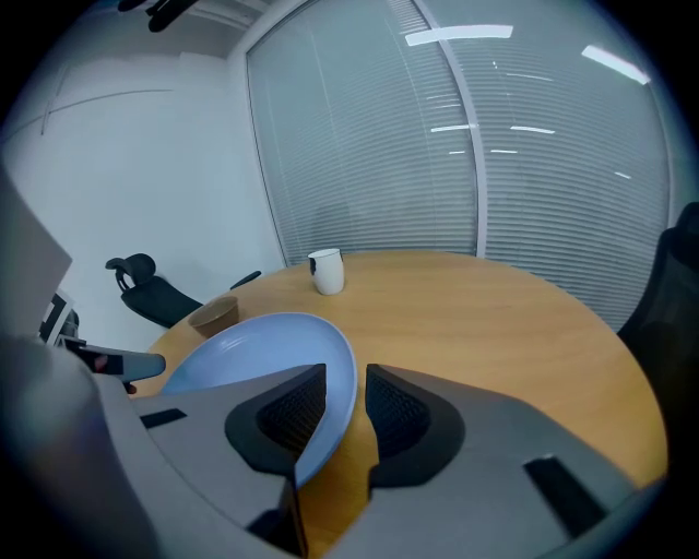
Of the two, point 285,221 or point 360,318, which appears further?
point 285,221

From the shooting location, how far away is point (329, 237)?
844 mm

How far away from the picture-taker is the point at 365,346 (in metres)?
0.22

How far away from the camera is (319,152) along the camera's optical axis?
2.180 ft

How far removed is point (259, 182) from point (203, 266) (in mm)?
628

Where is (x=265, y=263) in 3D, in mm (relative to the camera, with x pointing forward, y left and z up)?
(1149, 617, 126)

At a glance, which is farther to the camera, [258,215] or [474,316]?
[258,215]

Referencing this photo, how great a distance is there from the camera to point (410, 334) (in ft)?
0.71

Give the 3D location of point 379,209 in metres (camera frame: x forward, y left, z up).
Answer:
(0.663, -0.131, 0.305)

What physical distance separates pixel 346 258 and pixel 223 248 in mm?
867

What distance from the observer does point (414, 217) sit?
612 millimetres

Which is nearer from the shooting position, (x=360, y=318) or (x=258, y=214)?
(x=360, y=318)

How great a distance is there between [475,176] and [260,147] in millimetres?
1158

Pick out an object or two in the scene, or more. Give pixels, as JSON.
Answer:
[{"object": "plate", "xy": [252, 343]}]

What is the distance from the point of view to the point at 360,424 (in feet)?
0.41

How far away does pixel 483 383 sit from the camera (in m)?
0.12

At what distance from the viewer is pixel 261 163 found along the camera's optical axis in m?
0.83

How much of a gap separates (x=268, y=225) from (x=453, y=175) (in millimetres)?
1031
